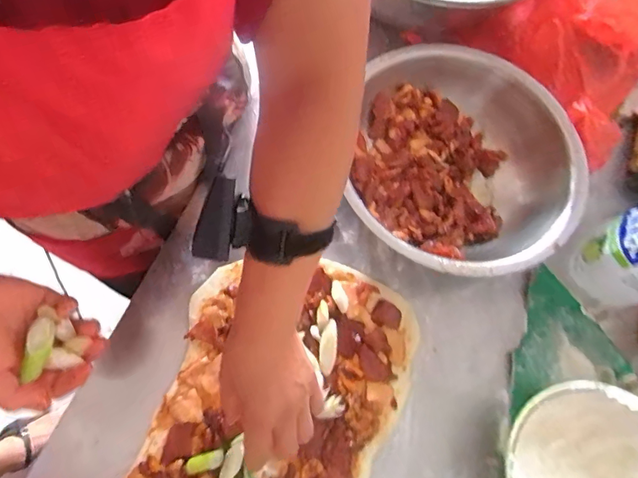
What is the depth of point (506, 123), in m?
0.438
